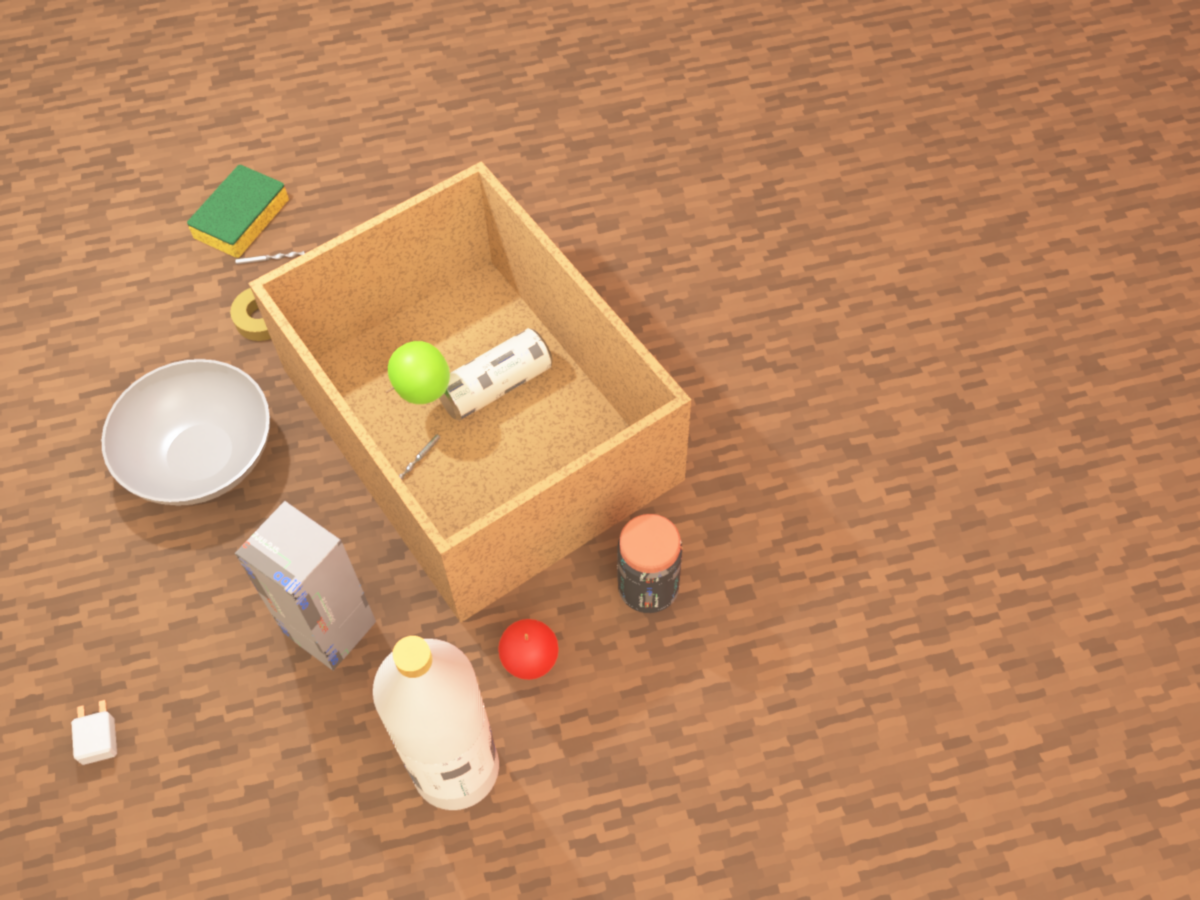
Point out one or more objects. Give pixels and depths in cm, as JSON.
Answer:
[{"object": "bottle", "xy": [437, 721], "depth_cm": 107.5}]

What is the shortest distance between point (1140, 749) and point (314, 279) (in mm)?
1006

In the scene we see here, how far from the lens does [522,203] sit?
1.68 m

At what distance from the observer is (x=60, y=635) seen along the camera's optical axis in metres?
1.38

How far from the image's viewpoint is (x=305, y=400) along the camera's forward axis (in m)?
1.53

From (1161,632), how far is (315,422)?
96.5cm

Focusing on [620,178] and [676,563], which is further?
[620,178]

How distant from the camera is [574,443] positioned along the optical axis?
1.49 metres

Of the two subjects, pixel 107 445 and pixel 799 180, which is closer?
pixel 107 445

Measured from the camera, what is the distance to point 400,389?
1424 mm

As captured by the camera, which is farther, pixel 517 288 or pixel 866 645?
pixel 517 288

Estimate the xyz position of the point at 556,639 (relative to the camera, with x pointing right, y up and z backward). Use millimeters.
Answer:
(-45, -196, -1333)

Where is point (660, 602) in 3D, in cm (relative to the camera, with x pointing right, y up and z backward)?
(6.4, -16.0, -135.8)

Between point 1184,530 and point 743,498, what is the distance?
0.48 metres

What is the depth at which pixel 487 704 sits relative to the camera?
4.383ft

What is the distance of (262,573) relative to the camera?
1197 millimetres

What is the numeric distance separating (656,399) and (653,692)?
30.7cm

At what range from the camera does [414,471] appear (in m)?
1.47
